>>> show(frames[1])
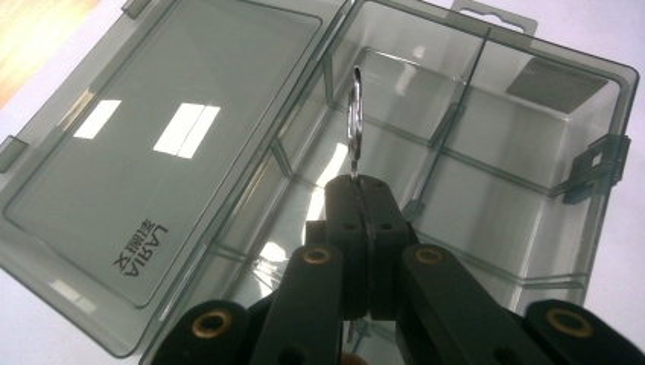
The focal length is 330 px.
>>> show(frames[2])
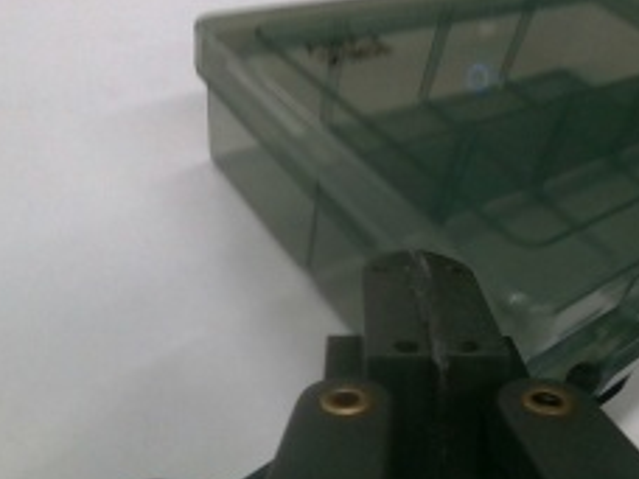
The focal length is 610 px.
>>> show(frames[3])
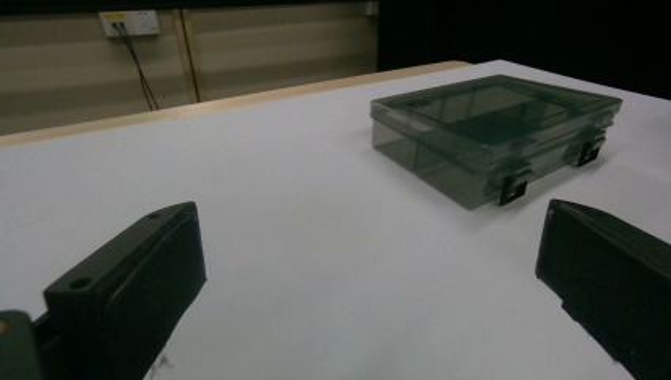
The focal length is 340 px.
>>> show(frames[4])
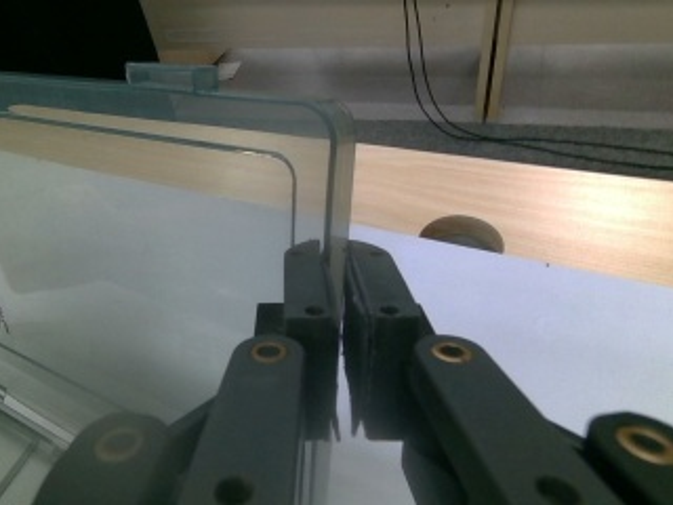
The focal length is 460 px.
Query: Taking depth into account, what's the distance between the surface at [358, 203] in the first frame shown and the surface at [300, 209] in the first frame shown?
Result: Straight-line distance, the surface at [358, 203] in the first frame shown to the surface at [300, 209] in the first frame shown: 7.9 cm.
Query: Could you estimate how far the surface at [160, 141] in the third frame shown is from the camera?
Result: The distance between the lens and the surface at [160, 141] in the third frame shown is 34.5 cm.
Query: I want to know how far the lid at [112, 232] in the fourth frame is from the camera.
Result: From the lens, the lid at [112, 232] in the fourth frame is about 16.1 cm away.
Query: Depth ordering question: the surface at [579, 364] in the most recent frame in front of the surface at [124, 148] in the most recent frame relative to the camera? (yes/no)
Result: No.
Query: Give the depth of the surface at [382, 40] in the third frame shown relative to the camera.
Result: The photo places the surface at [382, 40] in the third frame shown at a depth of 148.4 cm.
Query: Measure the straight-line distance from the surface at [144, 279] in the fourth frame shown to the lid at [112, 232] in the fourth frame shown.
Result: The distance separating the surface at [144, 279] in the fourth frame shown and the lid at [112, 232] in the fourth frame shown is roughly 2.0 cm.
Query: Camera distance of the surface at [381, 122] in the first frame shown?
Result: The camera depth at the surface at [381, 122] in the first frame shown is 18.4 cm.
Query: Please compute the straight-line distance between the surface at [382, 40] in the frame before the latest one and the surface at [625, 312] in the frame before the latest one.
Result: The direct distance between the surface at [382, 40] in the frame before the latest one and the surface at [625, 312] in the frame before the latest one works out to 157.6 cm.
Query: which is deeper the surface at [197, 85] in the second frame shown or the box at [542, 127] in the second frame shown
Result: Comparing the box at [542, 127] in the second frame shown and the surface at [197, 85] in the second frame shown, the more distant object is the surface at [197, 85] in the second frame shown.
